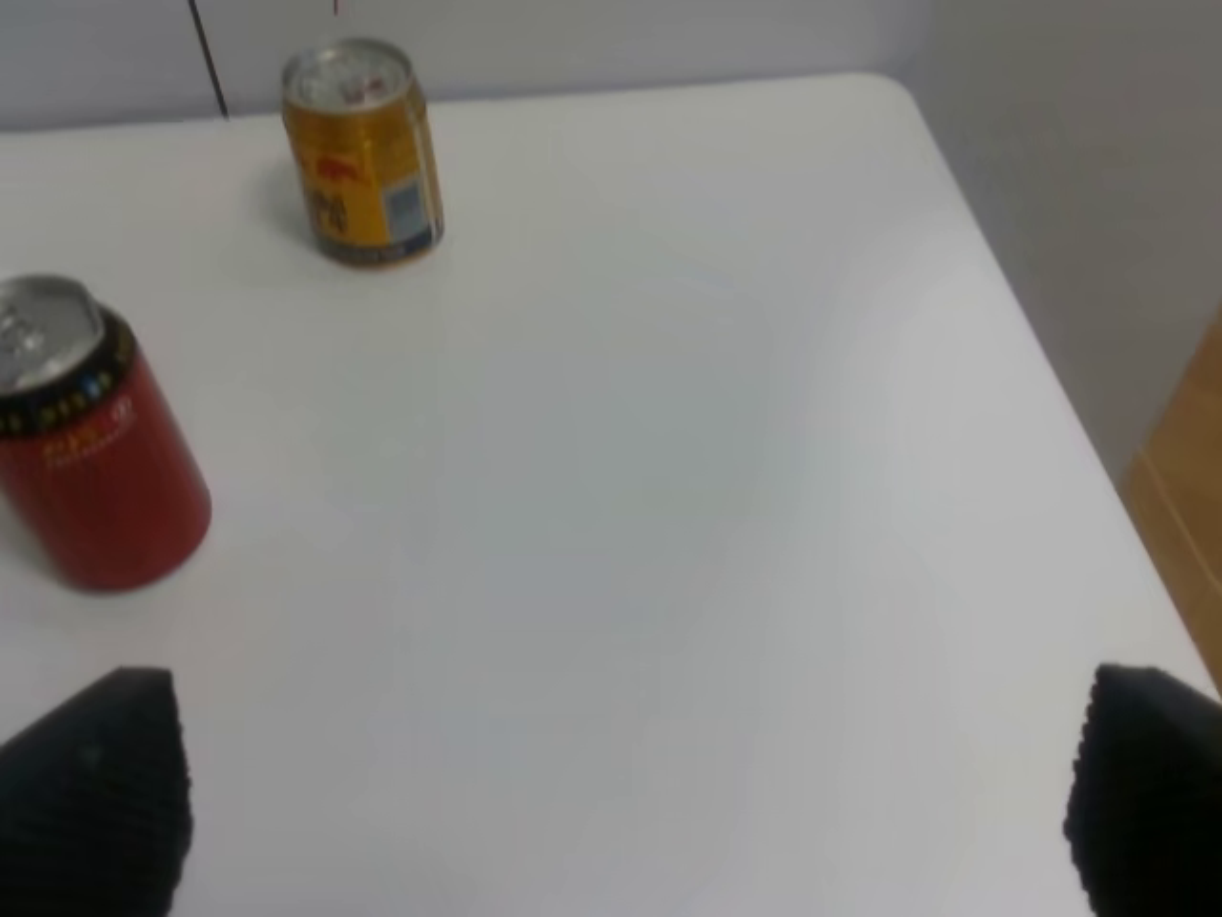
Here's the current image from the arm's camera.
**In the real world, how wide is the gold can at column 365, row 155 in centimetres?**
6.2 centimeters wide.

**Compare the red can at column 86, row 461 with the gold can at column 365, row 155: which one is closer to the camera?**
Going with the red can.

